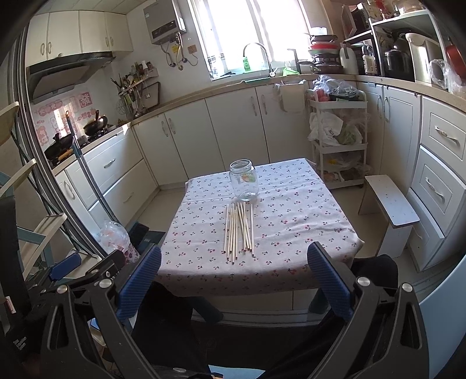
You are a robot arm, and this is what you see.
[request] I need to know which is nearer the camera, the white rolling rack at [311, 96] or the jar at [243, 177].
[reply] The jar.
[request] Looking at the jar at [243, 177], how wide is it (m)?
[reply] 0.082m.
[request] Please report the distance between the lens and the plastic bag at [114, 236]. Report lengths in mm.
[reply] 759mm.
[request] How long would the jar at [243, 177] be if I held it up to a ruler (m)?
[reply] 0.132m.
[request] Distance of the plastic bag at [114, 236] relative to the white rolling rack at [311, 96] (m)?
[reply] 1.359m.
